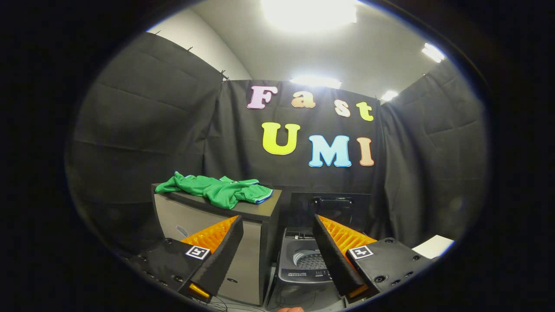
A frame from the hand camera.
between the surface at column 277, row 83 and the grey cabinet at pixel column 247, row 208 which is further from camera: The surface at column 277, row 83.
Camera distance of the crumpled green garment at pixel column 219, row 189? 32.6 cm.
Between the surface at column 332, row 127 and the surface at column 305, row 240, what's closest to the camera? The surface at column 305, row 240.
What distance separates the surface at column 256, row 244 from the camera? 26.9 cm.
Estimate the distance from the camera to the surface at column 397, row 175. 90.4 cm.
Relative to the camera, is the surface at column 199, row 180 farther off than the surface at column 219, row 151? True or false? False.
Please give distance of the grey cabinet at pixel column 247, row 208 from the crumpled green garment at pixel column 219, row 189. 9.3 cm.
